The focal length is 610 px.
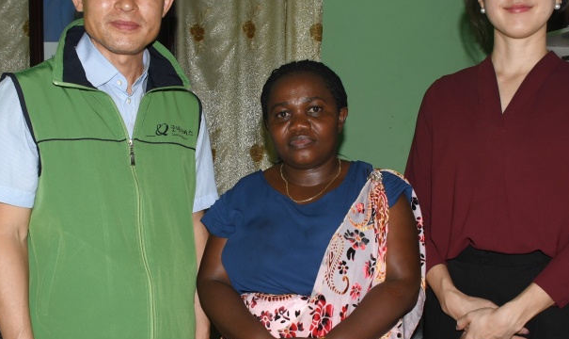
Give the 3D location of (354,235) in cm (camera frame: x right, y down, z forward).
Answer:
(16, 15, 143)

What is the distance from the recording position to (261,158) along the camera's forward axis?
301 cm

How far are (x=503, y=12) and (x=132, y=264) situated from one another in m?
1.00

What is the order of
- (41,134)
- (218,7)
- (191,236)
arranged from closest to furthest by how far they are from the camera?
(41,134) → (191,236) → (218,7)

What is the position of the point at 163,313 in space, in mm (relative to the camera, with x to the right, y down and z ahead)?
(-260, 307, 1327)

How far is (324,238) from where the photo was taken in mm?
1438

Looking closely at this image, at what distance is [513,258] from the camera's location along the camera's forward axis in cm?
136

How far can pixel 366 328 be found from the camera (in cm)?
137

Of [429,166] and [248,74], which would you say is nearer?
[429,166]

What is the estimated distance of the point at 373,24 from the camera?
303cm

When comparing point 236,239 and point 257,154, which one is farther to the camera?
point 257,154

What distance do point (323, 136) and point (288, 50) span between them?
5.01 feet

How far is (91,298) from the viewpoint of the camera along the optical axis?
4.13 ft

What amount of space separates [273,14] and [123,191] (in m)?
1.85

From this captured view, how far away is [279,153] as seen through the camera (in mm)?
1534

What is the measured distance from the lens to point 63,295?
125 cm

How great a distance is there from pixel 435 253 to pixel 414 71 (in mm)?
1778

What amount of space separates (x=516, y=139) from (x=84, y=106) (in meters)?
0.94

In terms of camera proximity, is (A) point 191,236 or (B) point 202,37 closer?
(A) point 191,236

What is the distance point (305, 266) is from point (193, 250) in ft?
0.87

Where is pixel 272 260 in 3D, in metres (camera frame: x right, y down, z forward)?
(-0.03, 0.21, 1.45)

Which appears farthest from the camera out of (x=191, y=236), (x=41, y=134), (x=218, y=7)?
(x=218, y=7)

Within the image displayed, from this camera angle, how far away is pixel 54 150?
4.06 feet
